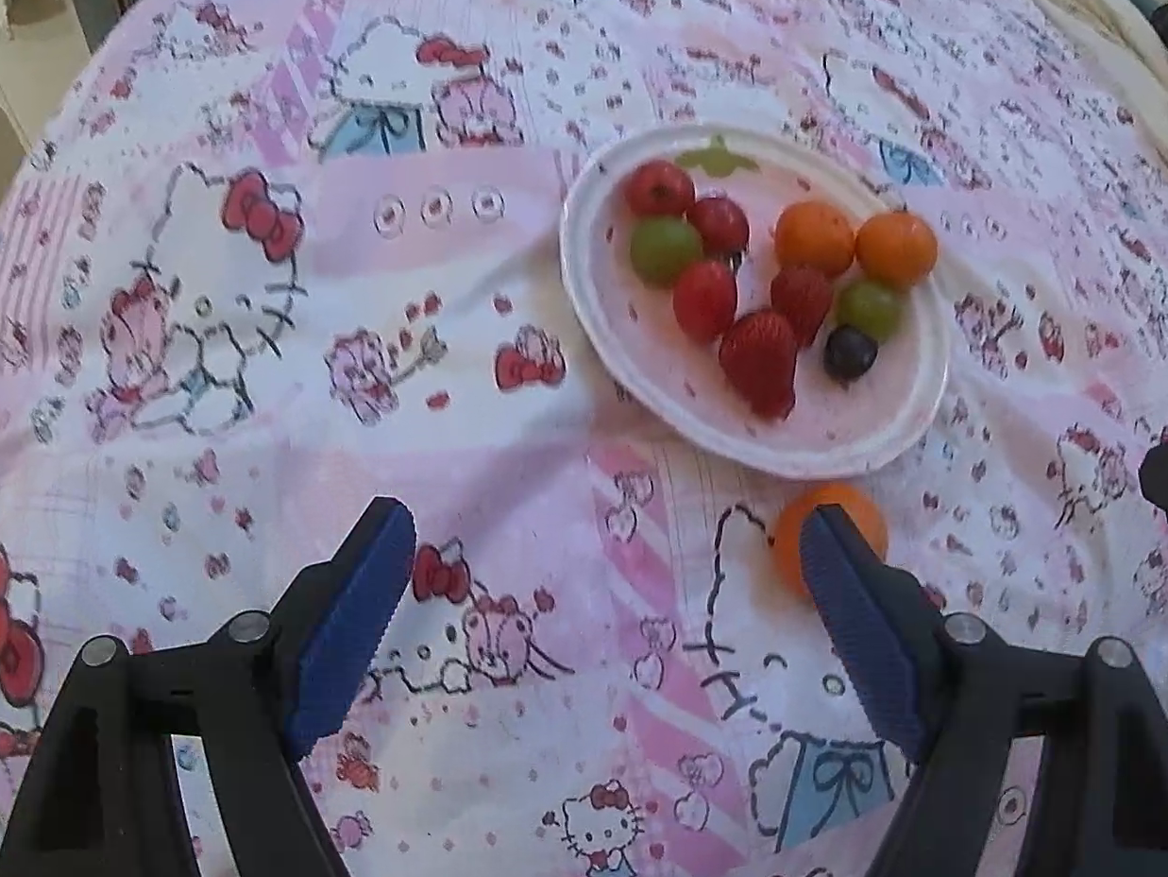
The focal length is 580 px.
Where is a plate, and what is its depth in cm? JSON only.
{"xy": [839, 432], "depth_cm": 23.6}
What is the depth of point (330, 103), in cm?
25.6
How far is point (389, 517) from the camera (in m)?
0.101
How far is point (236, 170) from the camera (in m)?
0.215
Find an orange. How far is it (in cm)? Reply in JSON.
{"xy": [814, 235], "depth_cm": 26.2}
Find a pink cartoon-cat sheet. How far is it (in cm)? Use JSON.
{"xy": [262, 291], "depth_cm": 20.9}
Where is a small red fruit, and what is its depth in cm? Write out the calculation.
Location: (703, 296)
Edges: (705, 260), (705, 344)
Span in pixels = 344 - 260 = 84 px
Real span: about 3.5 cm
Depth = focal length * real span / span in pixels = 580 * 3.5 / 84 = 24.2 cm
